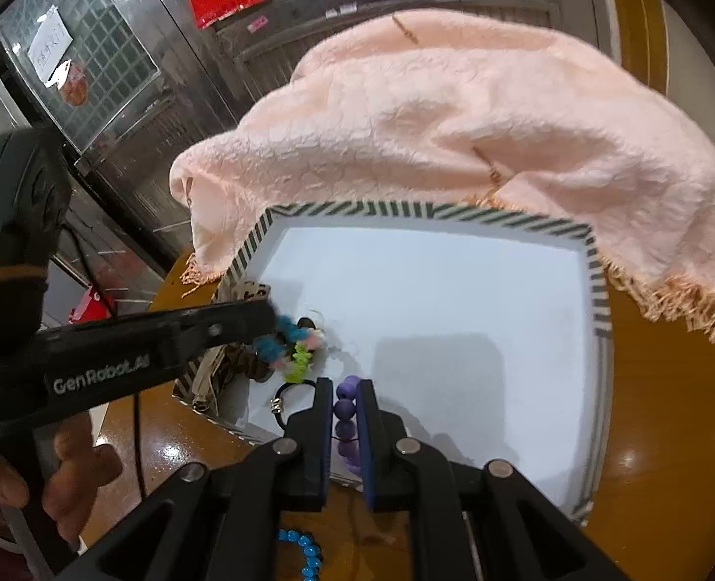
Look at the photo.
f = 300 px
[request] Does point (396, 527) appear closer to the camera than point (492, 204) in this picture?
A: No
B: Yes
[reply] B: Yes
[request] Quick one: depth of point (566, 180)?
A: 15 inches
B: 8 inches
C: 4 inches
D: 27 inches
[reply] B: 8 inches
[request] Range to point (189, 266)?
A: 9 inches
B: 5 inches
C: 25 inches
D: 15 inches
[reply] D: 15 inches
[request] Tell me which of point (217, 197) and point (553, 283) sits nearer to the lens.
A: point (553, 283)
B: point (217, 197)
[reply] A: point (553, 283)
